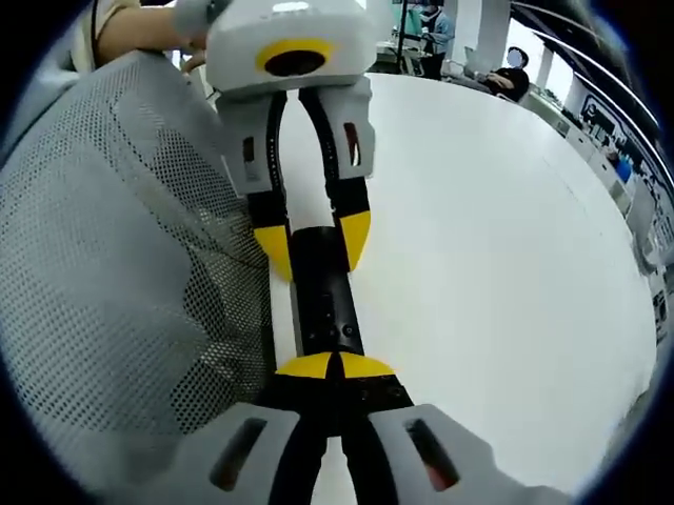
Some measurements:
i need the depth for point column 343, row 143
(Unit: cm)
approximately 12.3 centimeters
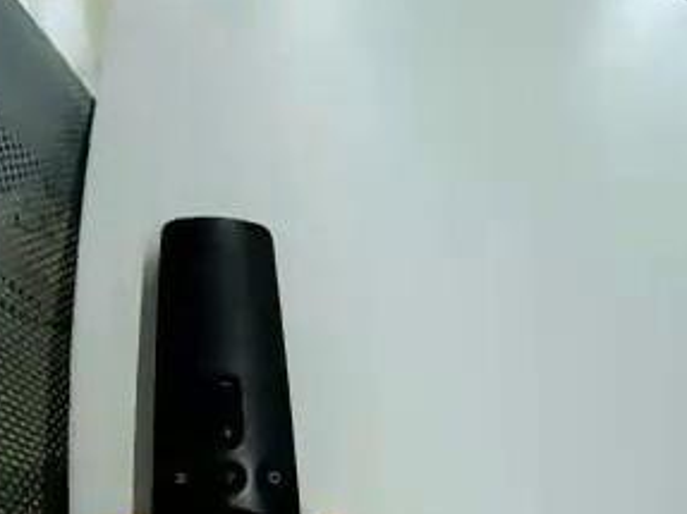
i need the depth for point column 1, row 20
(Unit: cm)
approximately 16.7 centimeters
